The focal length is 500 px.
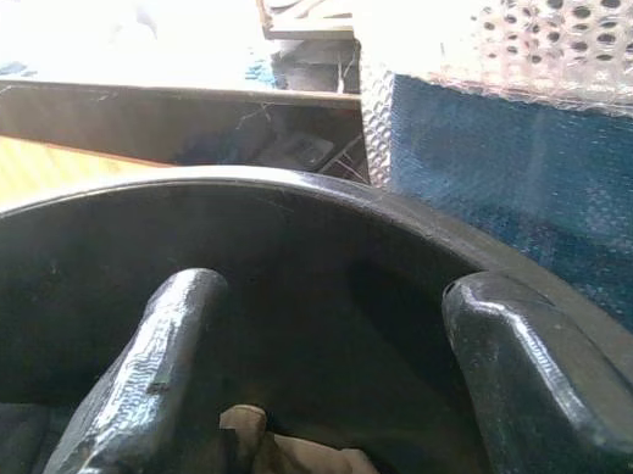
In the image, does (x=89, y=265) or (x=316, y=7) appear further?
(x=316, y=7)

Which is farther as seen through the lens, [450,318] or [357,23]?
[357,23]

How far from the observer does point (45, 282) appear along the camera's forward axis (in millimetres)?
199

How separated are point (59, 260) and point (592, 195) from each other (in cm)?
20.9

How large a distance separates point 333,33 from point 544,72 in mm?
295

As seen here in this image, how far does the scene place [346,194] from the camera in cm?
14.3

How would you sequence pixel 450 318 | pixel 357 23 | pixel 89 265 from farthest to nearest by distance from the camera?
pixel 357 23, pixel 89 265, pixel 450 318

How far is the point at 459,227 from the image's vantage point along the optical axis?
4.95 inches

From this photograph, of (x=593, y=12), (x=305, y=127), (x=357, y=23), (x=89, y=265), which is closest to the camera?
(x=593, y=12)

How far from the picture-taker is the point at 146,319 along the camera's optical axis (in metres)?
0.08

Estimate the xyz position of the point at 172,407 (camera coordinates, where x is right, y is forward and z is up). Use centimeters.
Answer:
(-1.8, 6.1, -2.1)

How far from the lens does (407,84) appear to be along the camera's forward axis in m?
0.23

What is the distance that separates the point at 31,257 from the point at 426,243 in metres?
0.15

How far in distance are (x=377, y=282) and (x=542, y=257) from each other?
10.7cm

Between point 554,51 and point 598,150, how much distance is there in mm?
41

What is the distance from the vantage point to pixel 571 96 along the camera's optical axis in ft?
0.56

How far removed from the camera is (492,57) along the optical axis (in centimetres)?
18.0

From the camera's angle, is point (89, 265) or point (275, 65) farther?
point (275, 65)

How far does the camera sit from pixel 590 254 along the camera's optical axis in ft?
0.68

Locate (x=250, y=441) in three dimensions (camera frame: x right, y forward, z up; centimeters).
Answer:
(-2.9, 21.6, -9.0)

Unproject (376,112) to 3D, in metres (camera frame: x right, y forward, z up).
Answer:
(0.036, 0.305, 0.076)

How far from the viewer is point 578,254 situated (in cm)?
21.0

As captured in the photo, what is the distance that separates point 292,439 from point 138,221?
122mm
